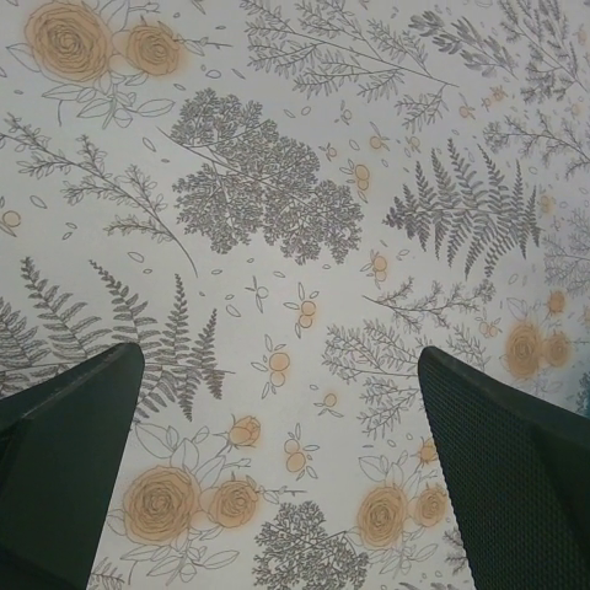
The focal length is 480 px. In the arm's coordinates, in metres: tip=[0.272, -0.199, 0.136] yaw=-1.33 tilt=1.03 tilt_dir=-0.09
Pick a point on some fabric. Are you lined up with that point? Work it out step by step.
Fabric: at (285, 196)
Spot straight below the gripper: (170, 346)
Gap right in the image ≈ 0.065 m
Gap up in the image ≈ 0.088 m
Image right, in the arm's axes = (cos(yaw), sin(yaw)) = (cos(-1.33), sin(-1.33)) = (0.238, -0.971)
Image up, in the arm's axes = (-sin(yaw), cos(yaw)) = (0.971, 0.238)
Move = gap right × image right + gap up × image up = 0.065 × (0.238, -0.971) + 0.088 × (0.971, 0.238) = (0.101, -0.042) m
Target = tip + move = (0.272, -0.199) + (0.101, -0.042) = (0.373, -0.241) m
Distance to move = √(0.101² + (-0.042)²) = 0.109 m
Lined up (within 0.02 m)? 0.109 ≥ 0.02, so no
